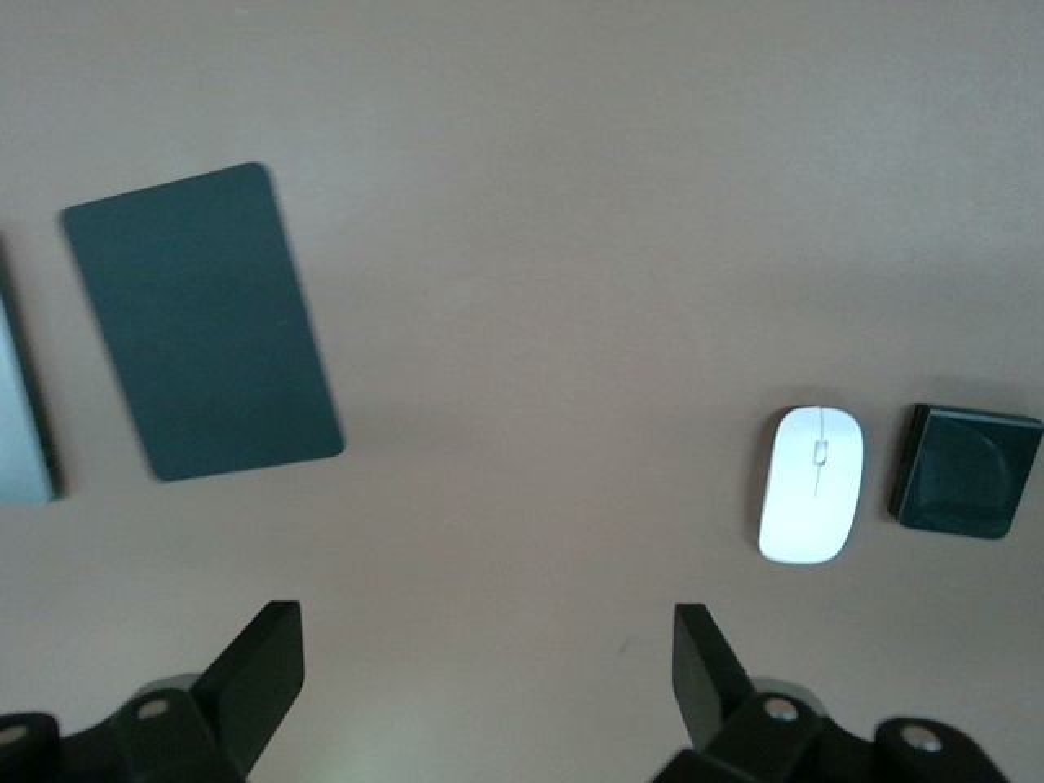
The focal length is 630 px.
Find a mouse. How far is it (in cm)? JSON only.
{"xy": [818, 449], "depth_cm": 40.6}
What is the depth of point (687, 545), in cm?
45.5
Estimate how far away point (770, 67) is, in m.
0.37
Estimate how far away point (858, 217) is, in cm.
38.4
